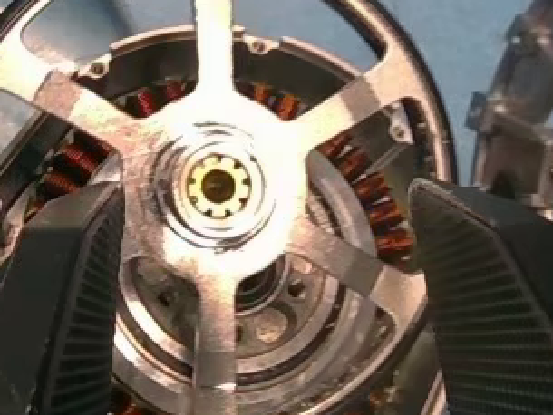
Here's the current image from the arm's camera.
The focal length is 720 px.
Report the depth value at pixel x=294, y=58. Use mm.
About 126 millimetres.
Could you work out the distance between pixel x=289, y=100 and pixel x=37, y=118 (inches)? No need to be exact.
About 2 inches.
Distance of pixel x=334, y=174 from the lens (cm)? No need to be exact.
About 13 centimetres.
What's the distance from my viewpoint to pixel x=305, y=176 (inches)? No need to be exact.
About 5 inches.
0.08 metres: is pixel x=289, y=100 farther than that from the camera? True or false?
True.
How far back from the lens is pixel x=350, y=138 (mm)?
About 128 millimetres.
